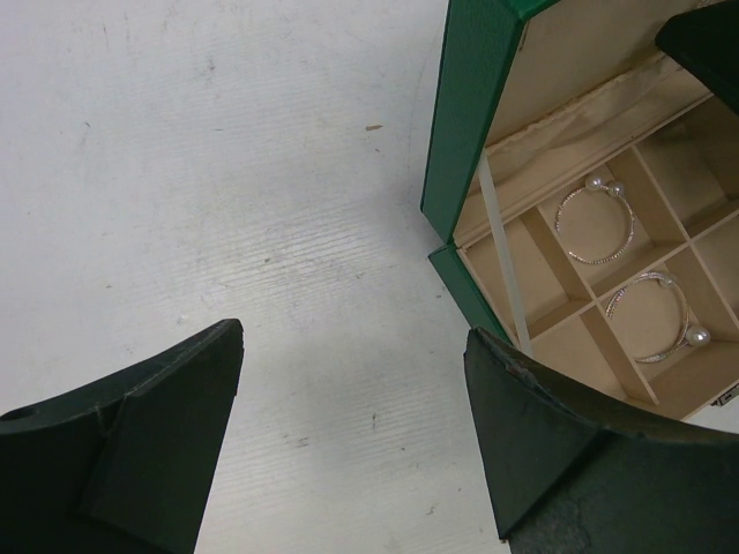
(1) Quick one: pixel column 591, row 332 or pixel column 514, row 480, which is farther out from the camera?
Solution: Pixel column 591, row 332
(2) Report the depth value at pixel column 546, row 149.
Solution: Roughly 9.9 inches
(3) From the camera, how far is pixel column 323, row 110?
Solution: Roughly 12.8 inches
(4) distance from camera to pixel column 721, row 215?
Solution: Roughly 12.8 inches
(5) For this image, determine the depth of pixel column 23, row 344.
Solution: Roughly 11.9 inches
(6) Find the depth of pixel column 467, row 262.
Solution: Roughly 10.8 inches
